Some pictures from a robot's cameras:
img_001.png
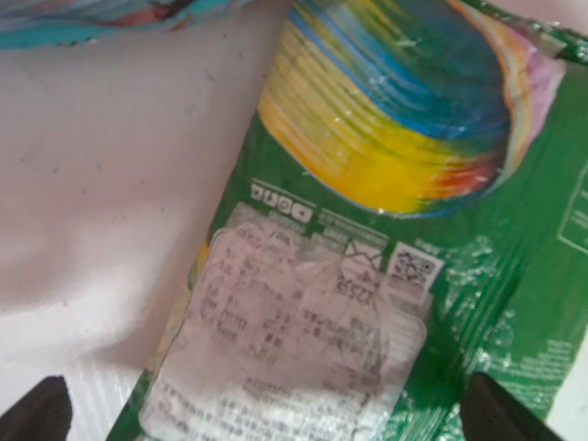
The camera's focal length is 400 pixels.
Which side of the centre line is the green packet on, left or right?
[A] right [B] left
A
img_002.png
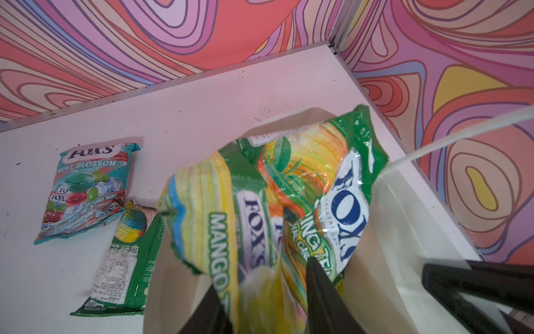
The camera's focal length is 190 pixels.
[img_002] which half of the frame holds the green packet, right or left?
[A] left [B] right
A
